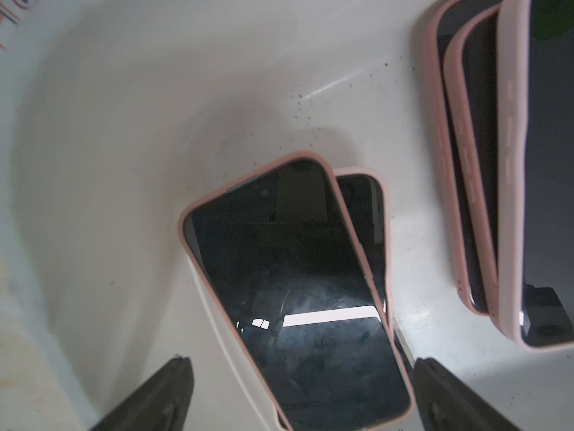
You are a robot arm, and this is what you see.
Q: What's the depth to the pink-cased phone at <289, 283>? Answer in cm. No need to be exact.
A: 11
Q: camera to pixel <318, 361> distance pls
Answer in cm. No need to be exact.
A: 12
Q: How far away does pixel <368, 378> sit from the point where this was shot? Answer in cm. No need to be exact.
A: 12
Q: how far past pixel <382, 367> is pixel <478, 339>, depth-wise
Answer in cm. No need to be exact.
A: 3
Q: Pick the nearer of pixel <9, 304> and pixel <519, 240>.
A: pixel <519, 240>
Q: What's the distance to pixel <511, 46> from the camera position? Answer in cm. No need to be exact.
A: 8
